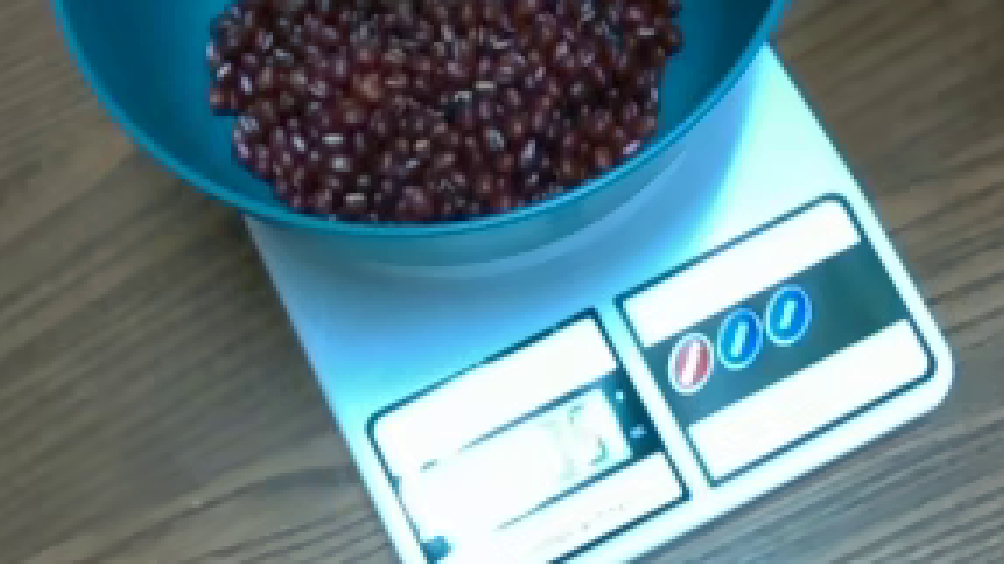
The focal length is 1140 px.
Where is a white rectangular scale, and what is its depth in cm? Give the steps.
Position in the image: (585, 390)
Edges: (347, 439), (862, 194)
Size in pixels = sqrt((862 - 347)^2 + (439 - 194)^2) = 570 px
Actual size ≈ 15.2 cm
Depth = focal length * actual size / size in pixels = 1140 * 15.2 / 570 = 30.4 cm
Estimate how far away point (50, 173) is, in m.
0.35
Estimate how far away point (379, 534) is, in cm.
31.0
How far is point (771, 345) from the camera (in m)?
0.30
